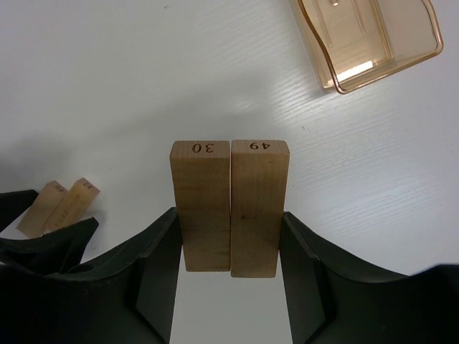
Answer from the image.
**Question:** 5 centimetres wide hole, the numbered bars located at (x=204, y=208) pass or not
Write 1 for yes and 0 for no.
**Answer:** 1

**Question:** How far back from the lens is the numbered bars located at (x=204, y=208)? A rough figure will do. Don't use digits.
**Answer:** thirteen centimetres

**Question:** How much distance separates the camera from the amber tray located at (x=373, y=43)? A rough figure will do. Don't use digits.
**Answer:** twenty-six centimetres

